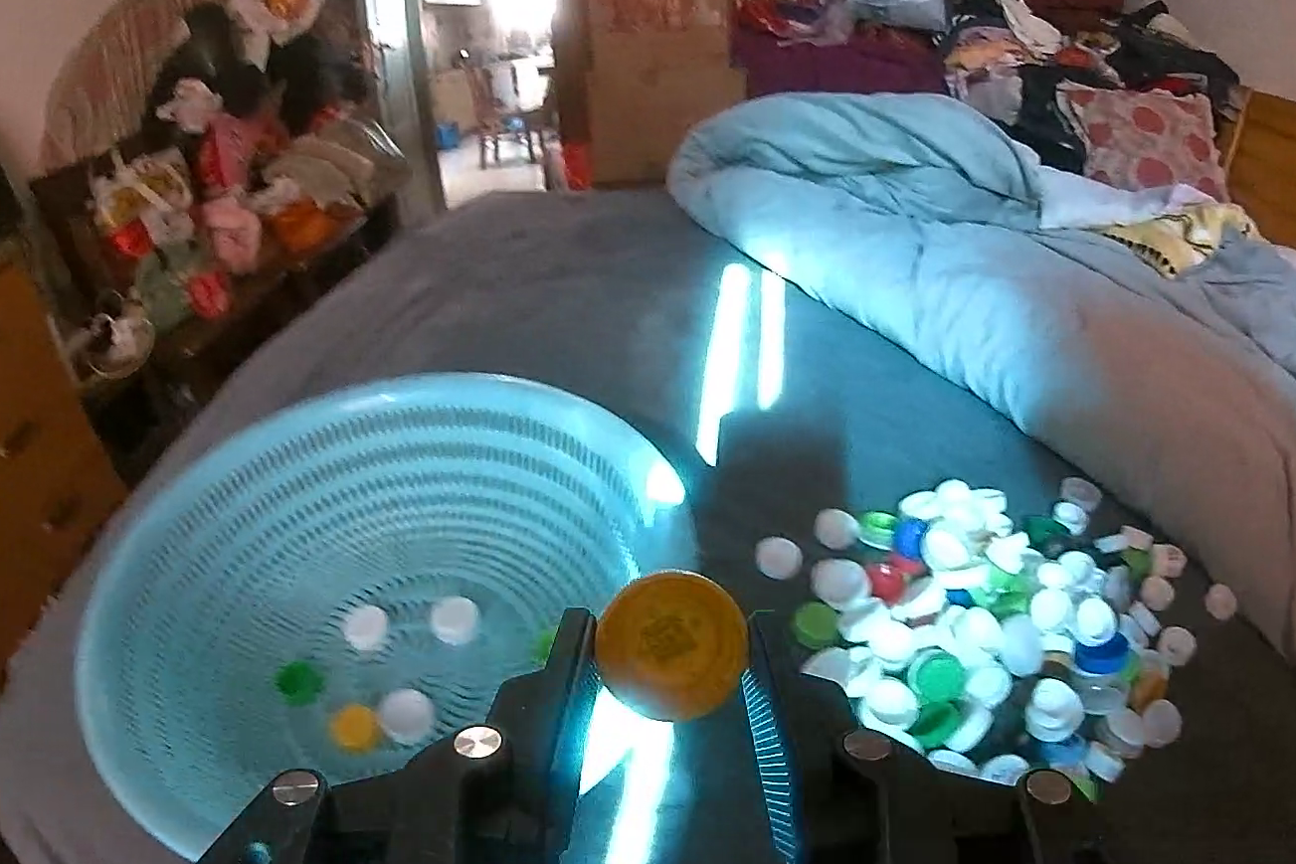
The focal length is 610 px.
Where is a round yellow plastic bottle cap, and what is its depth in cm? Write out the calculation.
Pixel: (671, 645)
Edge pixels: (594, 646), (747, 646)
Apparent span = 747 - 594 = 153 px
Real span ≈ 2.9 cm
Distance = focal length × real span / apparent span = 610 × 2.9 / 153 = 11.6 cm
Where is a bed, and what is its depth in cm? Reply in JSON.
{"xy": [527, 280], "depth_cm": 81.7}
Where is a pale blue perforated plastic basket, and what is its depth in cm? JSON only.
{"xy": [298, 469], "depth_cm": 37.5}
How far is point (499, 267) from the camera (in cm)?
85.7
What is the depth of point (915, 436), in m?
0.536
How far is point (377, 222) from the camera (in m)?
1.756
